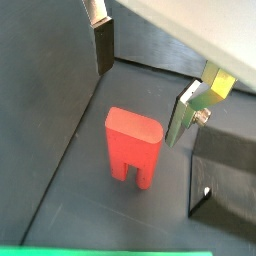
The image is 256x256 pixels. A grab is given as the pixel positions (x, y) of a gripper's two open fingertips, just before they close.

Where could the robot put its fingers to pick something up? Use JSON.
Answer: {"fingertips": [[102, 128], [167, 160]]}

